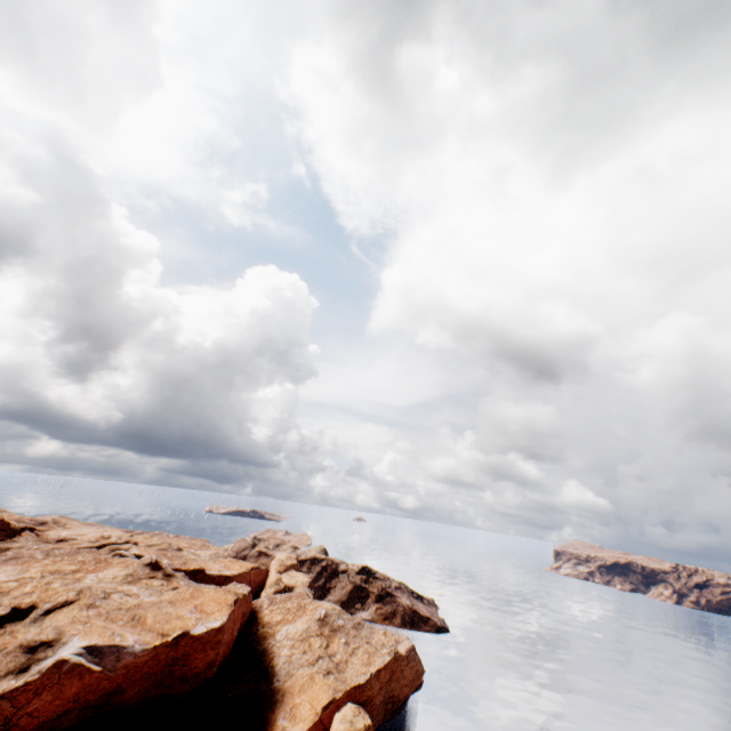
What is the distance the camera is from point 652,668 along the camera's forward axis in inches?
2945

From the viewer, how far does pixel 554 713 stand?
52.3 m

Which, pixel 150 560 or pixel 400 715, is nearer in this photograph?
pixel 400 715

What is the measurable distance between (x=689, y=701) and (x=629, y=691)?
967 centimetres

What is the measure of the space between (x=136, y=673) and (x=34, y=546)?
4711 cm

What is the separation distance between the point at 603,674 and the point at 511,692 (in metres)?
26.1

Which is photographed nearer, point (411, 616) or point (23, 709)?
point (23, 709)

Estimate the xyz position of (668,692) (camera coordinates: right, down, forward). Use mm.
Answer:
(53567, 57804, 64562)

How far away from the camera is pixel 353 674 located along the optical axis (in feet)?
141

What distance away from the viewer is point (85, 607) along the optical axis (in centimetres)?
3594

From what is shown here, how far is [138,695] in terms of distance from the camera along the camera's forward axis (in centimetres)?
3303

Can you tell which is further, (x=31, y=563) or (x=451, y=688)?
(x=451, y=688)

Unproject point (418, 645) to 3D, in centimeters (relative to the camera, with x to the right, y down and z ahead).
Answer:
(1003, 5294, 6900)

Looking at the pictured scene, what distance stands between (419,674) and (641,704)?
40.8m

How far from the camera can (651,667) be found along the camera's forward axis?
75312mm

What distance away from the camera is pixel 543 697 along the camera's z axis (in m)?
56.4

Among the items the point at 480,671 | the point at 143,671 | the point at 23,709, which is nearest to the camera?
the point at 23,709

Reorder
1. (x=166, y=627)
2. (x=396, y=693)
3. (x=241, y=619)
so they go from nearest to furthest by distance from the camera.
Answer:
1. (x=166, y=627)
2. (x=396, y=693)
3. (x=241, y=619)

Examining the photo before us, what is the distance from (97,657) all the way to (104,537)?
52.6 metres

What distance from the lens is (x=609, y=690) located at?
204ft

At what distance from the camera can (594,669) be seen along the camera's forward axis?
6988 centimetres

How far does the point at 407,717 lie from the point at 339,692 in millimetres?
14391

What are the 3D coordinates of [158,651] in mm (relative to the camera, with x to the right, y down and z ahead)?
(-18451, 25466, 32531)
